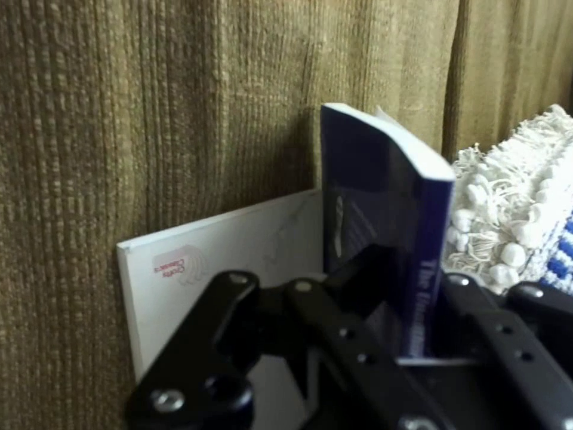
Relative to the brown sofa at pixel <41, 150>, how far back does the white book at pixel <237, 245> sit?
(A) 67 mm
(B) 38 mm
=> A
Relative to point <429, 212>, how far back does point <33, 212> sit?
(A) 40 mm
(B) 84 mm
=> A
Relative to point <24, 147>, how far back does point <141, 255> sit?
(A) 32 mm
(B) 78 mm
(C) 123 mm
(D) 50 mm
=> A
